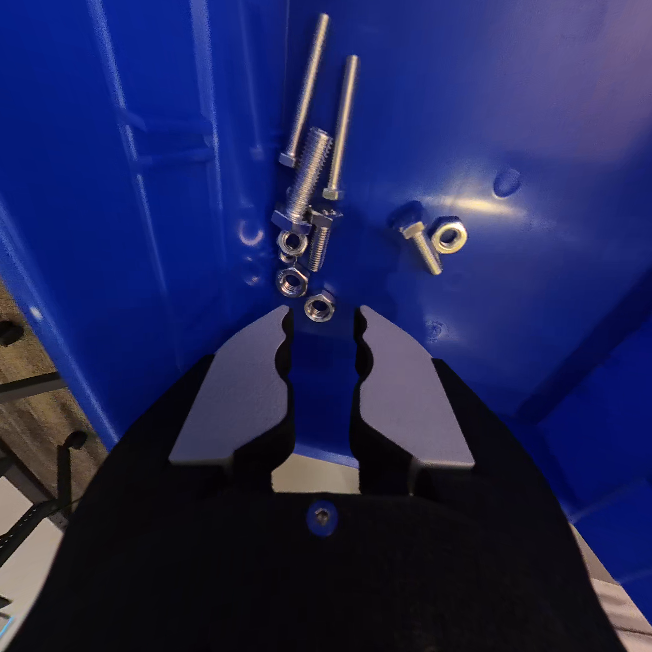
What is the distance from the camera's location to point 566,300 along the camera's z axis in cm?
13.3

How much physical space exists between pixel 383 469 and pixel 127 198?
0.276 ft

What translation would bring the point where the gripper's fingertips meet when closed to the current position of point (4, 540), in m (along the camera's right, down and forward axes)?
(-1.301, 0.874, 0.962)

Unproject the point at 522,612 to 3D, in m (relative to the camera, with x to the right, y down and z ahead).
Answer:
(0.029, 0.042, 0.040)

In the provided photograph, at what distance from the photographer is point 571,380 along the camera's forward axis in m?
0.158

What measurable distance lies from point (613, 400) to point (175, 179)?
0.212 meters

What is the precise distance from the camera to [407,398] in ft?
0.260

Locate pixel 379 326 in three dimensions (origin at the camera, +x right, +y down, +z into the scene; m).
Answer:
(0.022, 0.000, 0.111)

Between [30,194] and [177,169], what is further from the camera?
[177,169]

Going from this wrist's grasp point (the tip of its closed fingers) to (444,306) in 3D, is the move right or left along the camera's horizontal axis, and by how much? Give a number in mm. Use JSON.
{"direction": "right", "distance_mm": 63}

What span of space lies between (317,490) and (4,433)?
3019mm

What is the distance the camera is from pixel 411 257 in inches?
5.19

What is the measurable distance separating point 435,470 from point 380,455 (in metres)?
0.013

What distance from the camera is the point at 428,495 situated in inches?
2.40

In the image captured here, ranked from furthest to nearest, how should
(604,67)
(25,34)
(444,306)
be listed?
(444,306) > (604,67) > (25,34)

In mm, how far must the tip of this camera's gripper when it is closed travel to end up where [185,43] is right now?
105

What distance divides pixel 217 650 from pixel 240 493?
0.072ft

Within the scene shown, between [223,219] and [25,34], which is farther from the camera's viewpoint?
[223,219]

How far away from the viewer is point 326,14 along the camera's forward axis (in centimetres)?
8.6

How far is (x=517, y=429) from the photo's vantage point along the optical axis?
179mm

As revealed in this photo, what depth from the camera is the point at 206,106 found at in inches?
2.70

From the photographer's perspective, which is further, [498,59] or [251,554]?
[498,59]

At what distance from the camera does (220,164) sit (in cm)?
7.9

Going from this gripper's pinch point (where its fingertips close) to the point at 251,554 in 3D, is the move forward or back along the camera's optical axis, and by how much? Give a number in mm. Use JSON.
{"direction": "back", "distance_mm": 100}

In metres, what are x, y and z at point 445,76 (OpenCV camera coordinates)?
(0.041, -0.086, 0.094)

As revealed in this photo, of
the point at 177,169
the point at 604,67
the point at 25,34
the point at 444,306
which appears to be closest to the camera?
the point at 25,34
